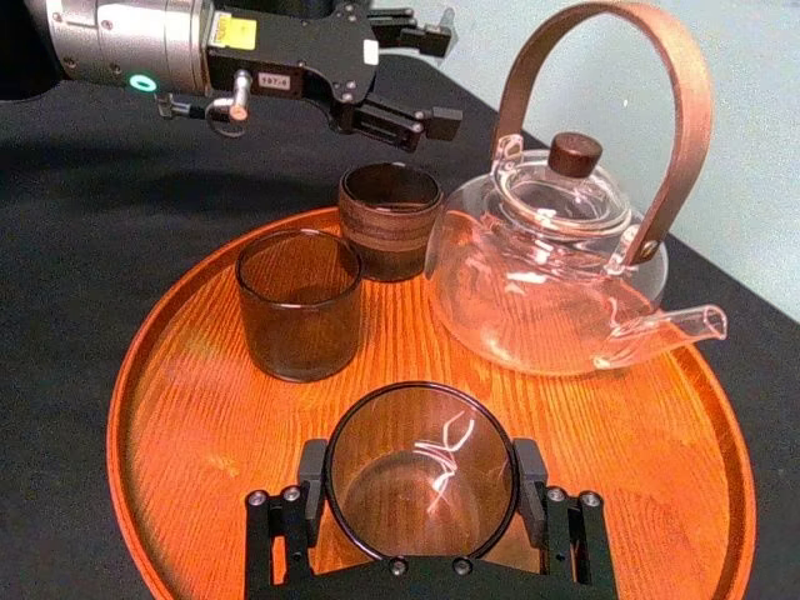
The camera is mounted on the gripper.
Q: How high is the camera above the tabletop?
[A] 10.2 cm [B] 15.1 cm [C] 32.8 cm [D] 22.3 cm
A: D
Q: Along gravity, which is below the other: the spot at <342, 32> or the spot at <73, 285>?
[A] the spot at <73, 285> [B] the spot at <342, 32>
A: A
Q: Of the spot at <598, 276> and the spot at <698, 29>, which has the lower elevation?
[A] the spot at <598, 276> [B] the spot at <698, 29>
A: A
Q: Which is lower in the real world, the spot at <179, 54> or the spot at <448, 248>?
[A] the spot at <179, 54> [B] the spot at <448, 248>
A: B
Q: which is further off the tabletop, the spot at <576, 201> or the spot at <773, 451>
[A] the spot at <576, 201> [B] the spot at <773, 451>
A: A
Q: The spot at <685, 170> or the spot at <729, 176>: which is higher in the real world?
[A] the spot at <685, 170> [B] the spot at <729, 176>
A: A
